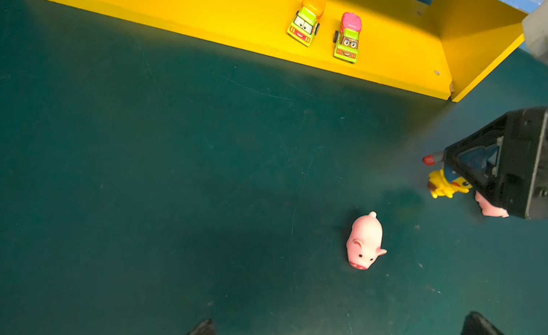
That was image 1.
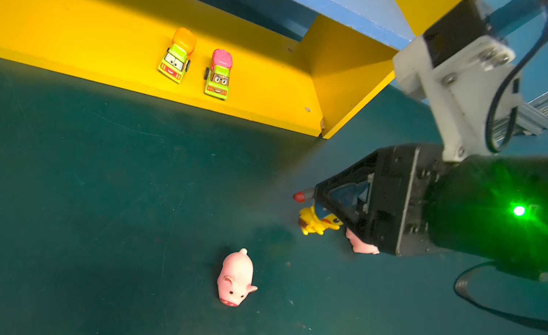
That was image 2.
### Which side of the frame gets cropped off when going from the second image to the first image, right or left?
Right.

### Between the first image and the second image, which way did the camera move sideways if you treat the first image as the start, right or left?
Right.

